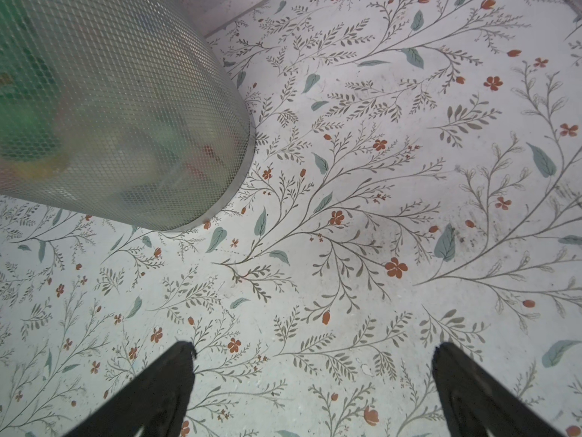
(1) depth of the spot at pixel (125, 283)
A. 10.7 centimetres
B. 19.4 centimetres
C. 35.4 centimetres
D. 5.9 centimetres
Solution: C.
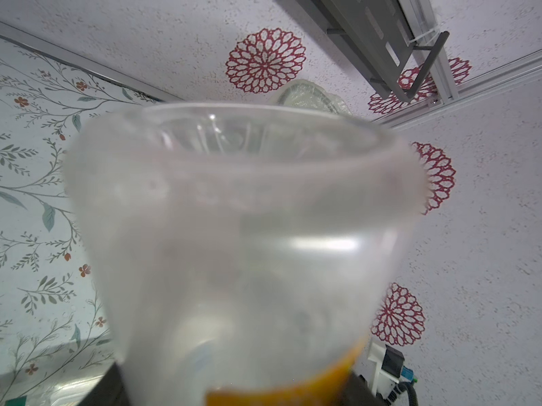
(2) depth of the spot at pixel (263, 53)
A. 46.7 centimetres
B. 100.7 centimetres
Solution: A.
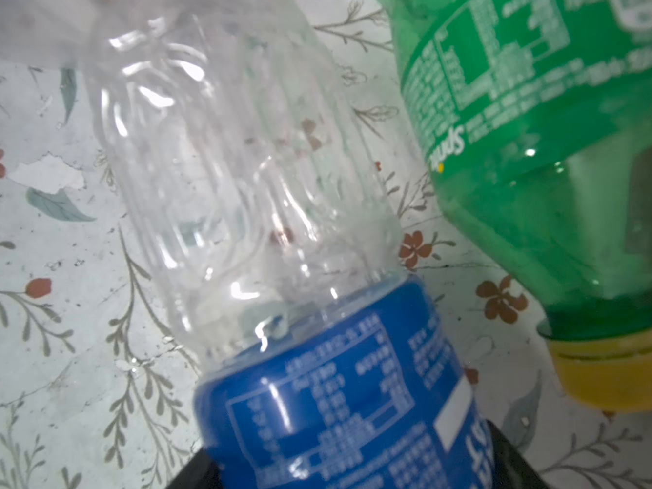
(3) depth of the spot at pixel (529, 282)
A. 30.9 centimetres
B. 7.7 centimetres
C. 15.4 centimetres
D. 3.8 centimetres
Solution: B.
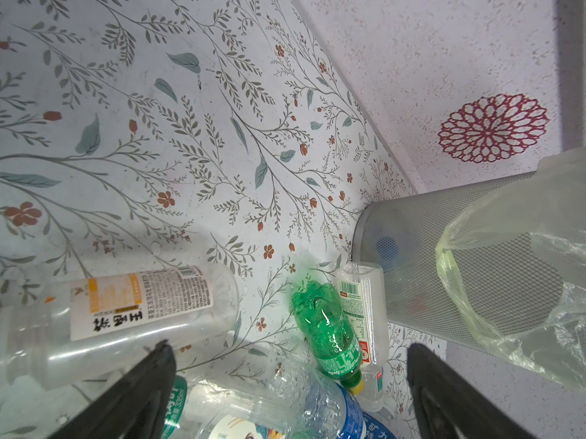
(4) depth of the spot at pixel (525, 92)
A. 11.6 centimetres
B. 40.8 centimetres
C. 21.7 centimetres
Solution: B.
